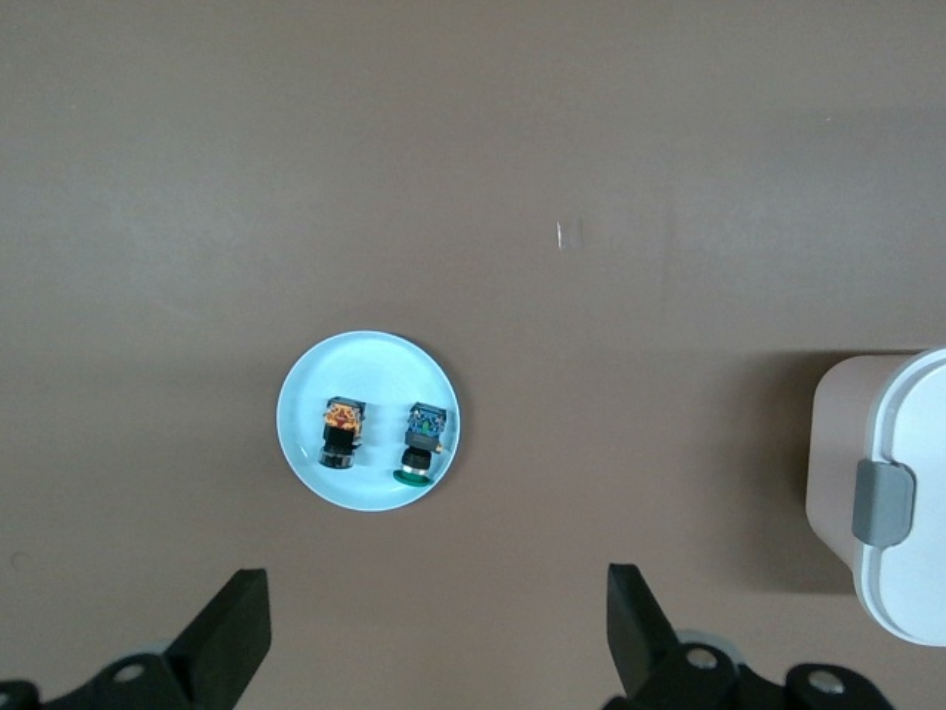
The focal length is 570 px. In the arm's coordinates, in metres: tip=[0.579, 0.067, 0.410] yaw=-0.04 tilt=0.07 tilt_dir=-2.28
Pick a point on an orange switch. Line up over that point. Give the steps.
Orange switch: pixel (342, 426)
Going straight down, the gripper lands at: (485, 364)
Offset right in the image: about -0.140 m
Offset up in the image: about -0.056 m
Image right, in the arm's axes = (cos(yaw), sin(yaw)) = (cos(-0.04), sin(-0.04)) = (0.999, -0.040)
Image up, in the arm's axes = (-sin(yaw), cos(yaw)) = (0.040, 0.999)
Move = offset right * image right + offset up * image up = -0.140 * (0.999, -0.040) + (-0.056) * (0.040, 0.999) = (-0.142, -0.050) m
New position = tip + move = (0.579, 0.067) + (-0.142, -0.050) = (0.437, 0.017) m
Distance to move = sqrt((-0.142)^2 + (-0.050)^2) = 0.151 m
Already lined up (within 0.02 m)? 0.151 >= 0.02, so no
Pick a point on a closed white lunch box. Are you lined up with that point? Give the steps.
Closed white lunch box: pixel (905, 511)
Going straight down, the gripper lands at: (485, 364)
Offset right in the image: about 0.318 m
Offset up in the image: about -0.091 m
Image right, in the arm's axes = (cos(yaw), sin(yaw)) = (cos(-0.04), sin(-0.04)) = (0.999, -0.040)
Image up, in the arm's axes = (-sin(yaw), cos(yaw)) = (0.040, 0.999)
Move = offset right * image right + offset up * image up = 0.318 * (0.999, -0.040) + (-0.091) * (0.040, 0.999) = (0.314, -0.104) m
New position = tip + move = (0.579, 0.067) + (0.314, -0.104) = (0.893, -0.037) m
Distance to move = sqrt(0.314^2 + (-0.104)^2) = 0.331 m
Lined up (within 0.02 m)? 0.331 >= 0.02, so no
